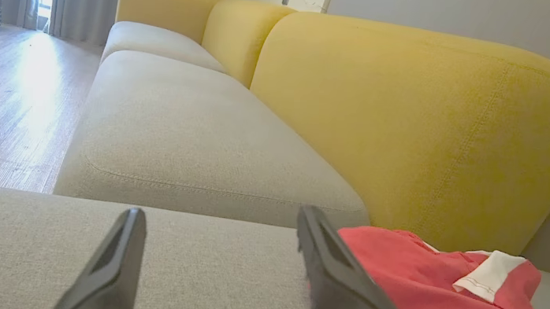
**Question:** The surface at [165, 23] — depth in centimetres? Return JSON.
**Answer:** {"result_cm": 265.9}

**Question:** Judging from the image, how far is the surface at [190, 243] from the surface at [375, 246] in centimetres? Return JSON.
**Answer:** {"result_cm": 17.7}

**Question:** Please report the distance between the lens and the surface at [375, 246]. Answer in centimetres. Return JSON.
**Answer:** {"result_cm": 36.7}

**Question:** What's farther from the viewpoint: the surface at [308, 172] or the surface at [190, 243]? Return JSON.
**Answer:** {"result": "surface at [308, 172]"}

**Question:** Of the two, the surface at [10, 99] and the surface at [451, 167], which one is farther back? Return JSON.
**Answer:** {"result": "surface at [10, 99]"}

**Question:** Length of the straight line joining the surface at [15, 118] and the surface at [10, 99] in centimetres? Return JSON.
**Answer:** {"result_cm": 23.7}

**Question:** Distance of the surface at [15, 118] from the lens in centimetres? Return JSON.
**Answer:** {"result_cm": 138.0}

